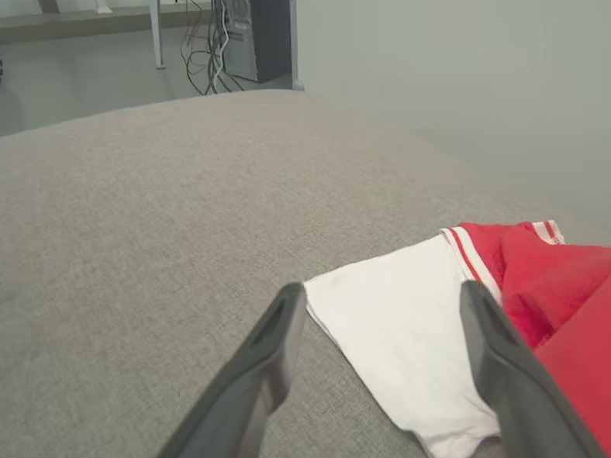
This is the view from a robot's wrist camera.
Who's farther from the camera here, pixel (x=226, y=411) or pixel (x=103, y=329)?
pixel (x=103, y=329)

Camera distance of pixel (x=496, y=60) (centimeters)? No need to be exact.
57 centimetres

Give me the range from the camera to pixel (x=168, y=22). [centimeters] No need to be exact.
251 centimetres

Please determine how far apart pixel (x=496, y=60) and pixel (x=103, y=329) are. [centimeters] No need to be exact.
63 centimetres

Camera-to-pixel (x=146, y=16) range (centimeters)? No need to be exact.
243 centimetres

